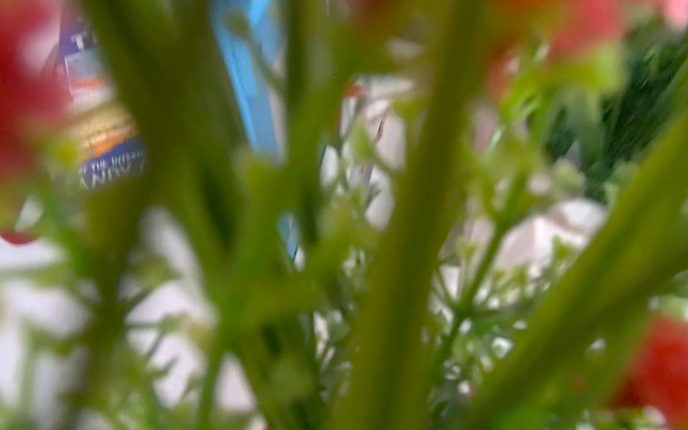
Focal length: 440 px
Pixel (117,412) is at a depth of 6.6 cm.
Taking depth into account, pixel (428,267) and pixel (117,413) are 5.4 cm apart.
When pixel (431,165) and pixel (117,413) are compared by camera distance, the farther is pixel (117,413).
